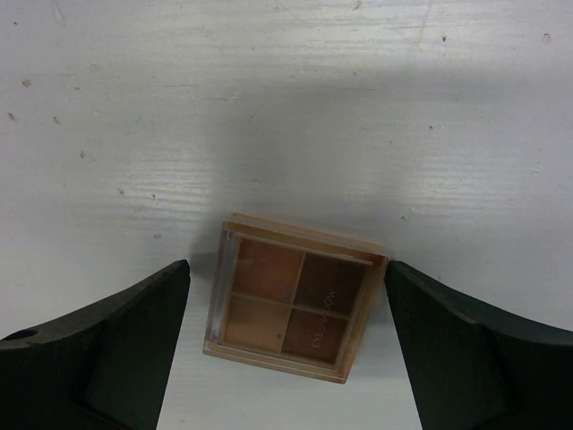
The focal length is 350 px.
The spot at (175,197) is at a depth of 142 millimetres.
Between the spot at (295,403) and the brown palette at (295,309), the distance is 57 millimetres.
The segment joining the spot at (208,168) and the spot at (235,292) has a length of 53 millimetres.
From where the picture was taken, the brown palette at (295,309) is about 151 millimetres away.
The distance between the lens and the spot at (141,163) is 138 millimetres.
From the lens, the spot at (208,168) is about 137 millimetres away.
